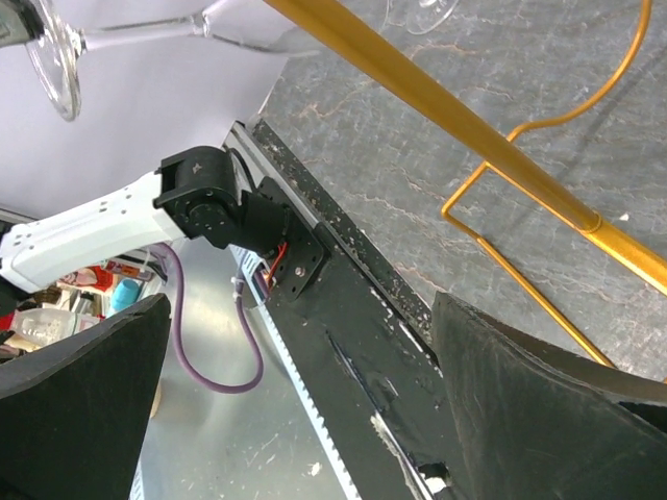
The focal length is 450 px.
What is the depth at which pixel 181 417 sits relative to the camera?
23.36 inches

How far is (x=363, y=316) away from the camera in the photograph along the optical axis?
39.6 centimetres

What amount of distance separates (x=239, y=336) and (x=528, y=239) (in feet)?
1.18

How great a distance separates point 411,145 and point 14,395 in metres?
0.39

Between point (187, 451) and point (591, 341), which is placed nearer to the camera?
point (591, 341)

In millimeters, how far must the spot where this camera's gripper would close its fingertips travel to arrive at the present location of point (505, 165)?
94

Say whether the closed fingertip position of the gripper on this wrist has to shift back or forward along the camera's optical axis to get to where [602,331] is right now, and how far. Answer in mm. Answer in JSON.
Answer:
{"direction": "forward", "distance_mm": 108}

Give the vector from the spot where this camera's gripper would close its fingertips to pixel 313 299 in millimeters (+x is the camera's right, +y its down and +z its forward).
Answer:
(-10, 32, 304)

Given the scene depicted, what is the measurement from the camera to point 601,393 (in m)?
0.07

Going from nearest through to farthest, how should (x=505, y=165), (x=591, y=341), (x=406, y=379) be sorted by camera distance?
(x=505, y=165) → (x=591, y=341) → (x=406, y=379)

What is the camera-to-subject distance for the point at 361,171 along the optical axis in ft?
1.51

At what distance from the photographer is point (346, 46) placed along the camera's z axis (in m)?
0.12

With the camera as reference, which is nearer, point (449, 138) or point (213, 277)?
point (449, 138)

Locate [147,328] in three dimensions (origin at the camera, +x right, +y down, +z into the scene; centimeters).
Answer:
(-5.3, 2.3, 12.6)

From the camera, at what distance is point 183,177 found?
43.0 cm

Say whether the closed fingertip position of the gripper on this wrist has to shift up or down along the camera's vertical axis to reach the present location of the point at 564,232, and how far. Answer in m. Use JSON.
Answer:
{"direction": "up", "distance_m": 0.028}

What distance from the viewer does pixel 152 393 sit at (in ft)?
0.43

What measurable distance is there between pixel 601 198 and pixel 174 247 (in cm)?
69.8

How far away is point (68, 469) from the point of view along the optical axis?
0.271 feet

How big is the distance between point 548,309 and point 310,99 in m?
0.42

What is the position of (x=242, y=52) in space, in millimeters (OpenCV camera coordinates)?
(-145, -312, 701)

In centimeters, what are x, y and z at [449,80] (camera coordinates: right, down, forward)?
(10.2, -14.9, 40.3)

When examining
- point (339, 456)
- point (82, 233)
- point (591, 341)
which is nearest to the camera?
point (591, 341)

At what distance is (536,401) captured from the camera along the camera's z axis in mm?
86

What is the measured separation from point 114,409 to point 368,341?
29.5cm

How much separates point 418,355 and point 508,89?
8.45 inches

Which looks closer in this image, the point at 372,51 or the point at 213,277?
the point at 372,51
